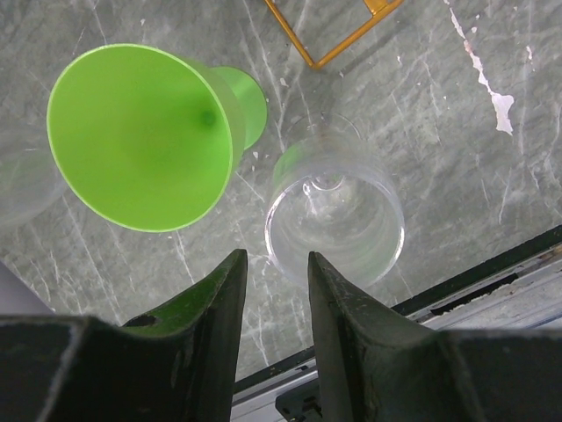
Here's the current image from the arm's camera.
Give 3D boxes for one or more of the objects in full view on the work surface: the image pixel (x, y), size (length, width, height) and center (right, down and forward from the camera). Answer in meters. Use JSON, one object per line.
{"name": "green plastic cup", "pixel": [149, 139], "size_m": [0.082, 0.080, 0.165], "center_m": [-0.055, -0.058, 0.227]}

